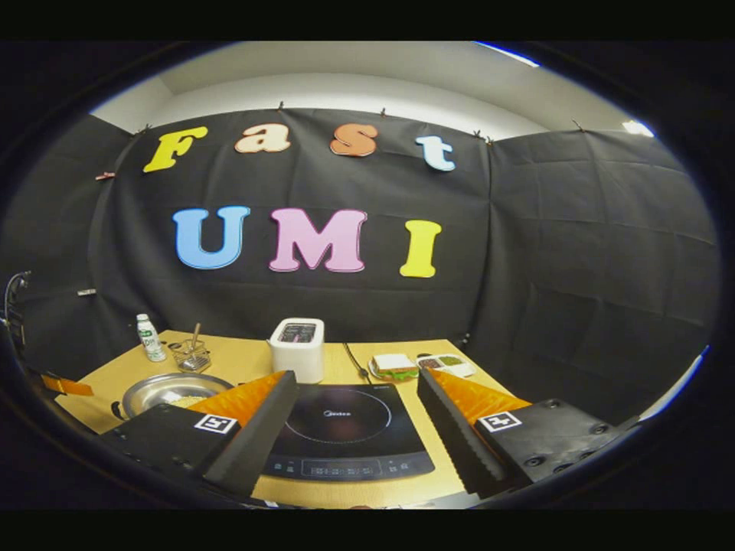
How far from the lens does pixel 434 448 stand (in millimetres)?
283

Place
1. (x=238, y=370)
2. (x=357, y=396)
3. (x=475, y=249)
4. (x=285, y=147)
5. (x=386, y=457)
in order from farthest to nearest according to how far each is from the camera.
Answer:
(x=475, y=249), (x=285, y=147), (x=238, y=370), (x=357, y=396), (x=386, y=457)

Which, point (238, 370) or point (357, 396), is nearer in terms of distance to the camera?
point (357, 396)

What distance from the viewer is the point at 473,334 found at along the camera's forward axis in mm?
1088

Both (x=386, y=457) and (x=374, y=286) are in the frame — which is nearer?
(x=386, y=457)

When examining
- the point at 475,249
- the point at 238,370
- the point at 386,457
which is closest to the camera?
the point at 386,457

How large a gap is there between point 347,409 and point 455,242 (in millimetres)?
916

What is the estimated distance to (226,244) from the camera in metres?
0.817

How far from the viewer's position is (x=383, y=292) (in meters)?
0.975

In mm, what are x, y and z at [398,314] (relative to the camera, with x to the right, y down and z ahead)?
(137, 195, 1006)

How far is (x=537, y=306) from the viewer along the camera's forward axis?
0.788m

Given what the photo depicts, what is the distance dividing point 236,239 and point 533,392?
151.4cm

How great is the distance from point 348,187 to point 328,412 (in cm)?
88.6

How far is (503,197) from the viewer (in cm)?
95.5

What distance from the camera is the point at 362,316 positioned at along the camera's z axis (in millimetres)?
968

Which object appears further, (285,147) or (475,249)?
(475,249)

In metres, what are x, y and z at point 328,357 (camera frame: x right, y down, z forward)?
(-0.130, 0.306, 0.722)

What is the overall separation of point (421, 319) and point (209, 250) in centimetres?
100.7

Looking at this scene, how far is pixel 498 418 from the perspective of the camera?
0.063 m

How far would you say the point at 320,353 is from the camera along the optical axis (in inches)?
20.41

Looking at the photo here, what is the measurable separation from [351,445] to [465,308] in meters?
0.973

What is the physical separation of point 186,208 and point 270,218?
16.39 inches

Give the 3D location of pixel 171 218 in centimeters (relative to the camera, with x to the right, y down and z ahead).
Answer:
(-83.1, -31.1, 67.4)
